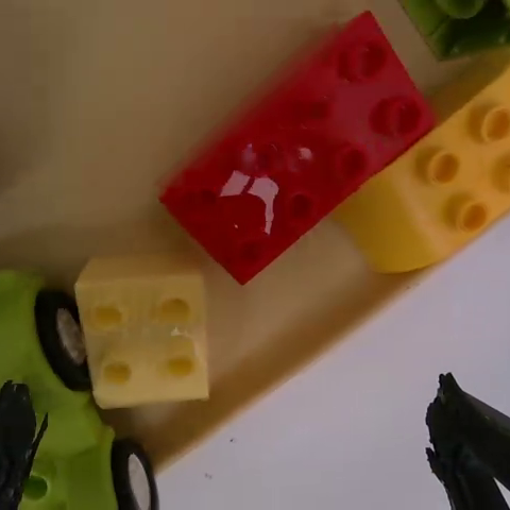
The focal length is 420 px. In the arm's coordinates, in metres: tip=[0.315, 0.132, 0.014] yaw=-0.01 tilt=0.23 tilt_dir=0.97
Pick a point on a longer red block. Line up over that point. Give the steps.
Longer red block: at (298, 149)
Going straight down, the gripper lands at: (212, 330)
Error right in the picture ~ 0.019 m
Error up in the picture ~ 0.057 m
Picture right, in the arm's axes = (cos(yaw), sin(yaw)) = (cos(-0.01), sin(-0.01)) = (1.000, -0.010)
Picture up, in the arm's axes = (-sin(yaw), cos(yaw)) = (0.010, 1.000)
Move = error right * picture right + error up * picture up = 0.019 * (1.000, -0.010) + 0.057 * (0.010, 1.000) = (0.020, 0.057) m
New position = tip + move = (0.315, 0.132) + (0.020, 0.057) = (0.335, 0.189) m
Length of the move = sqrt(0.020**2 + 0.057**2) = 0.060 m
Lined up already (within 0.02 m)? 0.060 >= 0.02, so no
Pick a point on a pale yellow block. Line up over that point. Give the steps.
Pale yellow block: at (143, 332)
Going straight down, the gripper lands at: (212, 330)
Error right in the picture ~ -0.020 m
Error up in the picture ~ 0.011 m
Picture right, in the arm's axes = (cos(yaw), sin(yaw)) = (cos(-0.01), sin(-0.01)) = (1.000, -0.010)
Picture up, in the arm's axes = (-sin(yaw), cos(yaw)) = (0.010, 1.000)
Move = error right * picture right + error up * picture up = -0.020 * (1.000, -0.010) + 0.011 * (0.010, 1.000) = (-0.020, 0.011) m
New position = tip + move = (0.315, 0.132) + (-0.020, 0.011) = (0.295, 0.143) m
Length of the move = sqrt((-0.020)**2 + 0.011**2) = 0.023 m
Lined up already (within 0.02 m)? 0.023 >= 0.02, so no
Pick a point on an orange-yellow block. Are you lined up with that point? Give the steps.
Orange-yellow block: at (457, 171)
Going straight down, the gripper lands at: (212, 330)
Error right in the picture ~ 0.060 m
Error up in the picture ~ 0.052 m
Picture right, in the arm's axes = (cos(yaw), sin(yaw)) = (cos(-0.01), sin(-0.01)) = (1.000, -0.010)
Picture up, in the arm's axes = (-sin(yaw), cos(yaw)) = (0.010, 1.000)
Move = error right * picture right + error up * picture up = 0.060 * (1.000, -0.010) + 0.052 * (0.010, 1.000) = (0.061, 0.051) m
New position = tip + move = (0.315, 0.132) + (0.061, 0.051) = (0.376, 0.183) m
Length of the move = sqrt(0.061**2 + 0.051**2) = 0.080 m
Lined up (within 0.02 m)? 0.080 >= 0.02, so no
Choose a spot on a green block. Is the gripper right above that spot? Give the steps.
Green block: at (472, 22)
Going straight down, the gripper lands at: (212, 330)
Error right in the picture ~ 0.065 m
Error up in the picture ~ 0.088 m
Picture right, in the arm's axes = (cos(yaw), sin(yaw)) = (cos(-0.01), sin(-0.01)) = (1.000, -0.010)
Picture up, in the arm's axes = (-sin(yaw), cos(yaw)) = (0.010, 1.000)
Move = error right * picture right + error up * picture up = 0.065 * (1.000, -0.010) + 0.088 * (0.010, 1.000) = (0.066, 0.087) m
New position = tip + move = (0.315, 0.132) + (0.066, 0.087) = (0.381, 0.219) m
Length of the move = sqrt(0.066**2 + 0.087**2) = 0.109 m
Lined up (within 0.02 m)? 0.109 >= 0.02, so no
